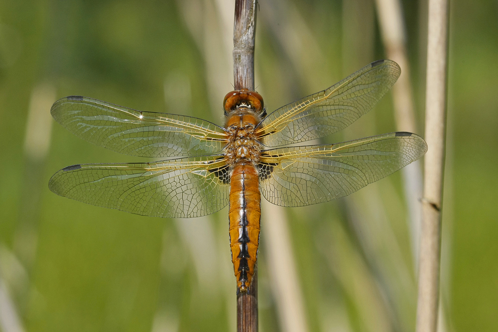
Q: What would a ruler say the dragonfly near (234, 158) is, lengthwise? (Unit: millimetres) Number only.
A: 75
